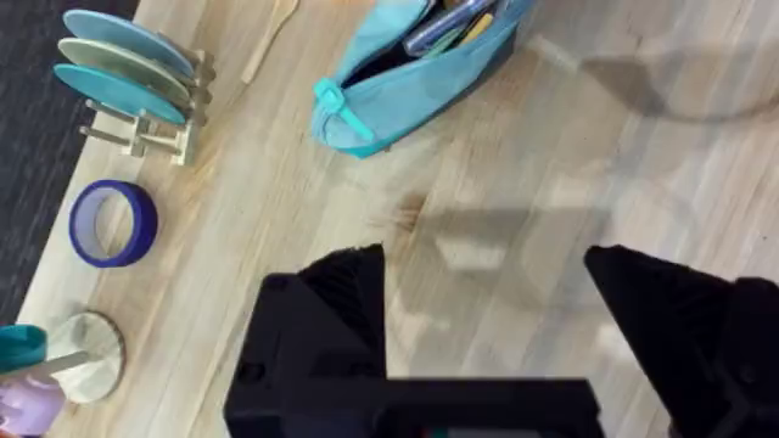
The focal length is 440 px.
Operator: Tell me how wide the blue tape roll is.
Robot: 101 millimetres.
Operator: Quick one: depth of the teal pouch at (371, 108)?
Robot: 367 millimetres.
